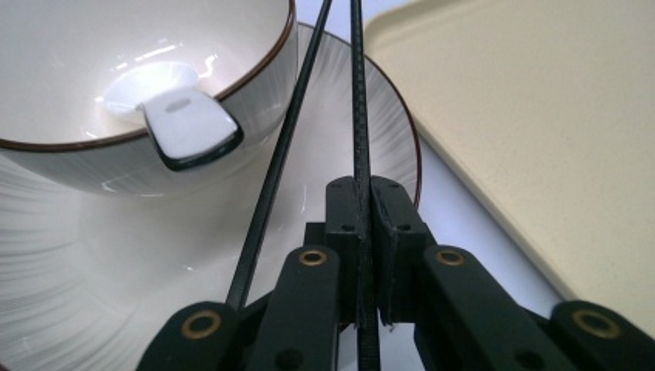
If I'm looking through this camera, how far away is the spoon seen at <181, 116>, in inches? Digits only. 3.0
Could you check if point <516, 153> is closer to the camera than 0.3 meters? yes
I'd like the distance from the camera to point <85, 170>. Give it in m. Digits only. 0.094
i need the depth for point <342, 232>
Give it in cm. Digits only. 7.5
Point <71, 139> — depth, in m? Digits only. 0.132
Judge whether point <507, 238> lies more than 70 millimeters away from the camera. yes
